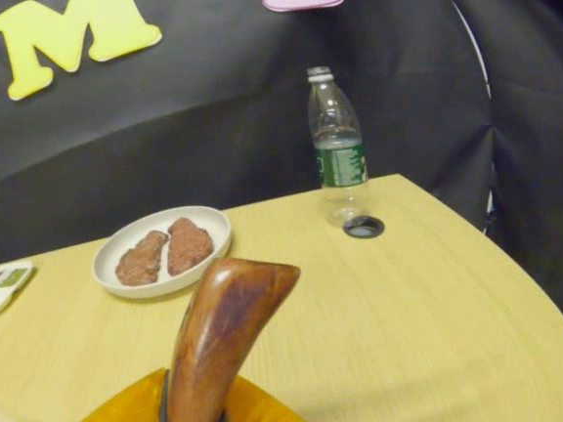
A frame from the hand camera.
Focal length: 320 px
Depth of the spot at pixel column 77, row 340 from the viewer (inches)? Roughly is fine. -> 10 in
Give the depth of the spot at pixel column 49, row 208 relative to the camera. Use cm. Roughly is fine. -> 54 cm
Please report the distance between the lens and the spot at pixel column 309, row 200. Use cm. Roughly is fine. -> 53 cm
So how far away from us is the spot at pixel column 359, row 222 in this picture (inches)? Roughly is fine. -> 17 in
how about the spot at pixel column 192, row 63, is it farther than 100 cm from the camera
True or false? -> False
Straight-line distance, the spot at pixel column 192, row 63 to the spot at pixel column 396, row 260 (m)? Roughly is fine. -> 0.50 m
